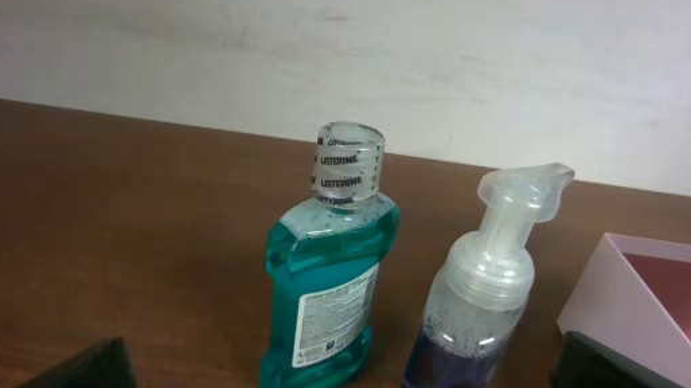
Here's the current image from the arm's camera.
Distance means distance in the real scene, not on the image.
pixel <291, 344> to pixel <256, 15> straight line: 44.7 cm.
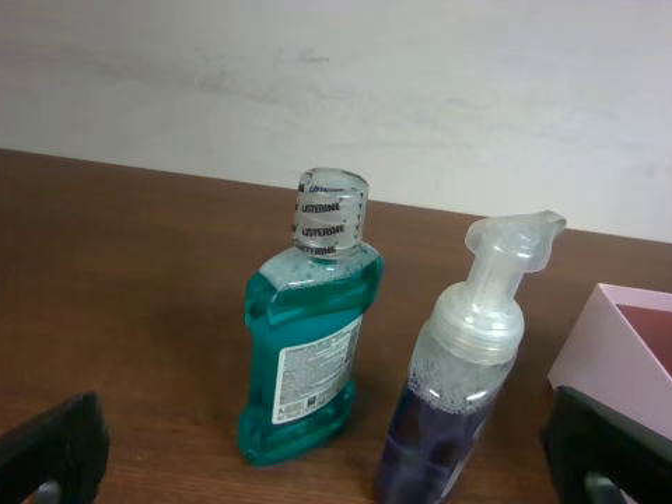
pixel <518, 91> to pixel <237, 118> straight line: 34.9 cm.
